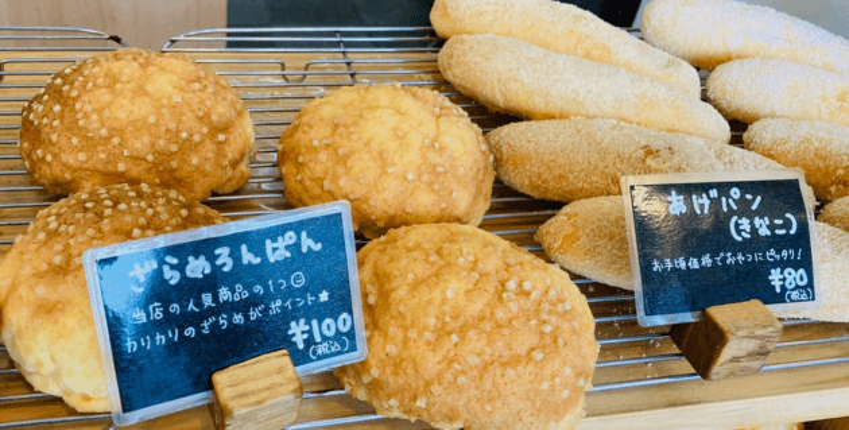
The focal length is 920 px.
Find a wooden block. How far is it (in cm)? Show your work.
Location: (729, 339)
Edges: (681, 351), (780, 326)
Size in pixels = √((780 − 681)² + (351 − 326)²) = 102 px
Actual size ≈ 4.2 cm
Distance from the camera = focal length × actual size ÷ size in pixels = 920 × 4.2 ÷ 102 = 37.9 cm
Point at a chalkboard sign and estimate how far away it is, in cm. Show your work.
Location: (718, 243)
Edges: (630, 244), (813, 240)
Size in pixels = √((813 − 630)² + (244 − 240)²) = 183 px
Actual size ≈ 7.7 cm
Distance from the camera = focal length × actual size ÷ size in pixels = 920 × 7.7 ÷ 183 = 38.7 cm
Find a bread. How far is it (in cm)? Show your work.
Location: (570, 86)
Edges: (438, 57), (727, 124)
Size in pixels = √((727 − 438)² + (124 − 57)²) = 297 px
Actual size ≈ 17.2 cm
Distance from the camera = focal length × actual size ÷ size in pixels = 920 × 17.2 ÷ 297 = 53.3 cm
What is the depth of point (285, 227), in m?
0.325
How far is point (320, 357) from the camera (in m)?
0.337
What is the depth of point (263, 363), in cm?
32.5
